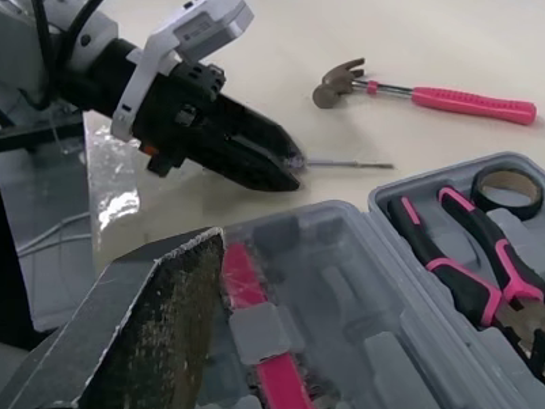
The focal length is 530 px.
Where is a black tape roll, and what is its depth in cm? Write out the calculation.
Location: (510, 178)
Edges: (473, 183), (543, 200)
Size in the image = √((543 − 473)² + (200 − 183)²) = 72 px
Real size ≈ 4.3 cm
Distance = focal length × real size ÷ size in the image = 530 × 4.3 ÷ 72 = 31.7 cm
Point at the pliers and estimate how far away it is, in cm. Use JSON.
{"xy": [513, 306], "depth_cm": 26.1}
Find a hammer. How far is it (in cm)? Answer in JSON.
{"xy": [344, 79], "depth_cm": 45.2}
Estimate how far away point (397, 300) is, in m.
0.26
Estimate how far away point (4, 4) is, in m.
0.28
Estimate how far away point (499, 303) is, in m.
0.25
